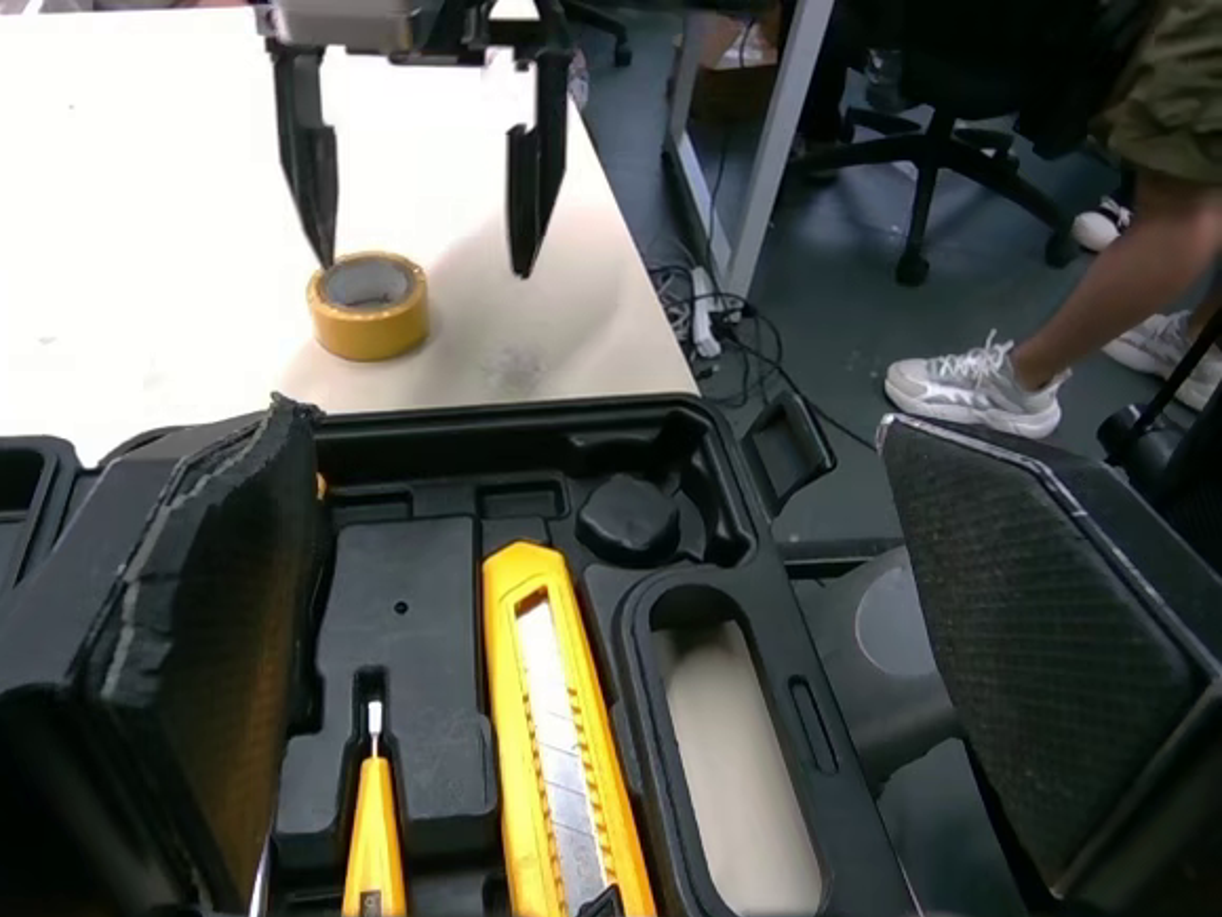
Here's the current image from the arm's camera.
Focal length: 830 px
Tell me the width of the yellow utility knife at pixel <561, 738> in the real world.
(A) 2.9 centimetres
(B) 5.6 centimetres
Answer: A
